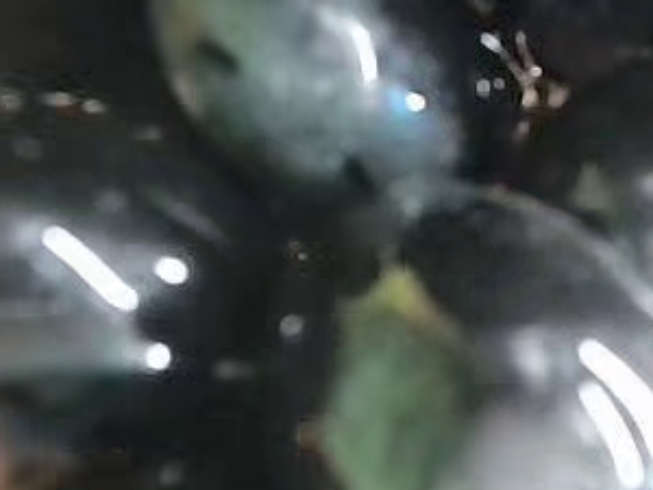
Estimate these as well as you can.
**Question:** From the camera's point of view, is the surface at (595, 162) more than 10 cm away?
**Answer:** No

**Question:** Now find how far the surface at (77, 406) is from the surface at (551, 225). Answer in centimetres.
**Answer:** 4.5

**Question:** I'd like the distance from the camera to the surface at (551, 225). Answer in centimetres.
**Answer:** 5.7

**Question:** Checking: how far is the surface at (77, 406) from my camera right now (centimetres)?
**Answer:** 6.6

